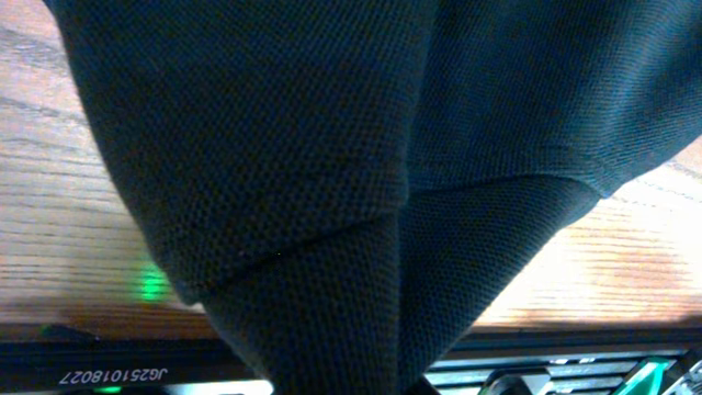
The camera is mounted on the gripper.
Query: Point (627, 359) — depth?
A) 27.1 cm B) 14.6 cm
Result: A) 27.1 cm
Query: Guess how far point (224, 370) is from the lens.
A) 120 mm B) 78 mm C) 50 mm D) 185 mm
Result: D) 185 mm
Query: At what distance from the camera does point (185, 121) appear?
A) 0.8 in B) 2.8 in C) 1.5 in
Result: B) 2.8 in
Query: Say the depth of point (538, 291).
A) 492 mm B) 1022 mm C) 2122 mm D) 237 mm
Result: D) 237 mm
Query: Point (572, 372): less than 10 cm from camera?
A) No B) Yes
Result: A) No
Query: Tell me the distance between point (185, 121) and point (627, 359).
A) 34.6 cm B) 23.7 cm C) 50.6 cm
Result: A) 34.6 cm
